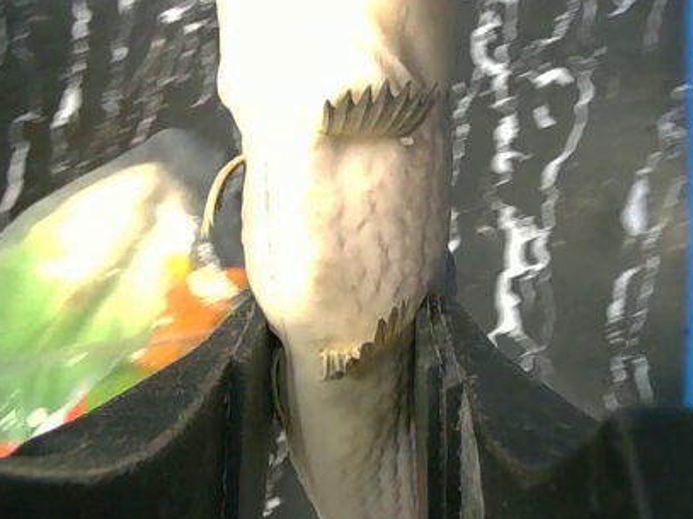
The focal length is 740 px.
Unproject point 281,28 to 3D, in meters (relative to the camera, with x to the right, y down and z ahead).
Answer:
(-0.010, -0.036, 0.113)

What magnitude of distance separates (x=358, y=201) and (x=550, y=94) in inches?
10.64

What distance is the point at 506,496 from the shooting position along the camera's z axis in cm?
6.5

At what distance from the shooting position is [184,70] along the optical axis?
460 mm

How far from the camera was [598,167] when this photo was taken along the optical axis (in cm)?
34.7

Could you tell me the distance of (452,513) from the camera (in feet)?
0.35

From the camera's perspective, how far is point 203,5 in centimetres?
45.6

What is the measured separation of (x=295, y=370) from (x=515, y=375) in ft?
0.14

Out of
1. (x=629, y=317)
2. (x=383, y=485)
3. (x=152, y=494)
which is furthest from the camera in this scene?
(x=629, y=317)

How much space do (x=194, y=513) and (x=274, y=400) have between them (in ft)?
0.17

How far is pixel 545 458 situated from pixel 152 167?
0.39m

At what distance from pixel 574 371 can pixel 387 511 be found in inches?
9.22

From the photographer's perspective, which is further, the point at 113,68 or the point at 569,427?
the point at 113,68

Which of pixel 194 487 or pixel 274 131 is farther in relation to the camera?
pixel 274 131

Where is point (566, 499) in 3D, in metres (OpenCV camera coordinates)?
(0.014, 0.015, 0.047)

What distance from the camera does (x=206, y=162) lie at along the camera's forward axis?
446 mm

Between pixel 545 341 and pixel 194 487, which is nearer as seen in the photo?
pixel 194 487

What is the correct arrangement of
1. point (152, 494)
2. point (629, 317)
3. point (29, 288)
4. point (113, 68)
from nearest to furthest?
point (152, 494), point (629, 317), point (29, 288), point (113, 68)

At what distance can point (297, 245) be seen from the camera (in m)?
0.12

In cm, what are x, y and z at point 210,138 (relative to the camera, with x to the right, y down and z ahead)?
(-8.1, -7.3, 44.8)

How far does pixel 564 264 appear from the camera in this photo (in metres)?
0.35

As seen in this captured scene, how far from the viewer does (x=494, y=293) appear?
0.37 metres

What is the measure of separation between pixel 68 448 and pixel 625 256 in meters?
0.31
